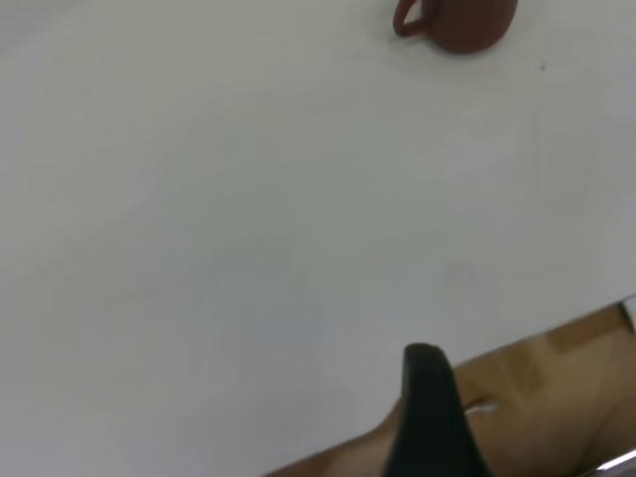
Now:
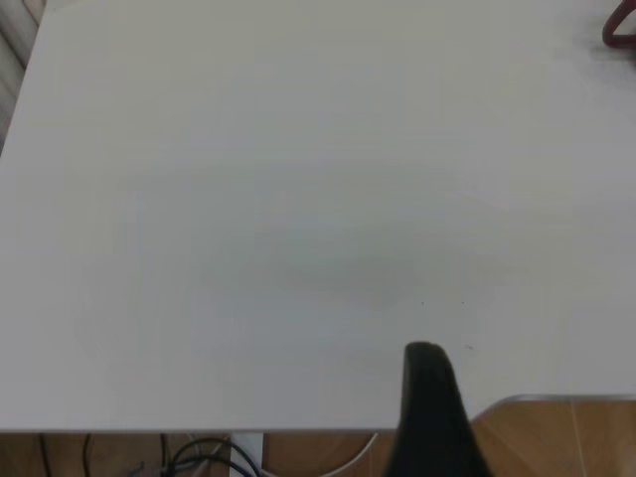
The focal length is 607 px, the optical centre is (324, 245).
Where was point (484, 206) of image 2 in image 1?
[342, 217]
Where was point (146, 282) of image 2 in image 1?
[60, 399]
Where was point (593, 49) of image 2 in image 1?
[390, 39]
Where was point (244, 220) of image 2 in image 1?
[132, 304]
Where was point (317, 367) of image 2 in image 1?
[248, 417]
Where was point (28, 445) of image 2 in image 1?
out of view
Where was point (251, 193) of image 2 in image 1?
[129, 276]
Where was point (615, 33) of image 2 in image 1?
[403, 21]
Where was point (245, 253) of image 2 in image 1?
[145, 337]
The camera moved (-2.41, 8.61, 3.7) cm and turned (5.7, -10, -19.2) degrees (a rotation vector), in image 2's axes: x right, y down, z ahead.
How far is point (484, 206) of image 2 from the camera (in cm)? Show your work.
Same point in image 1: (342, 217)
Lens distortion: small
Without the rotation = (342, 217) rotated by (-5.7, 10, 19.2) degrees = (446, 302)
Shift in y = 302 - 206 = 96 px
Pixels from centre = 302 - 245 = 57 px
Depth = (focal length * move down - pixels from centre * move ahead) / shift = (607 * 8.61 - 57 * 3.7) / 96 = (5226.27 - 210.9) / 96 = 5015.37 / 96 = 52.2 cm
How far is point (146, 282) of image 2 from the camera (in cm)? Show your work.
Same point in image 1: (60, 399)
Lens distortion: small
Without the rotation = (60, 399) rotated by (-5.7, 10, 19.2) degrees = (129, 376)
Shift in y = 376 - 282 = 94 px
Pixels from centre = 376 - 245 = 131 px
Depth = (focal length * move down - pixels from centre * move ahead) / shift = (607 * 8.61 - 131 * 3.7) / 94 = (5226.27 - 484.7) / 94 = 4741.57 / 94 = 50.4 cm
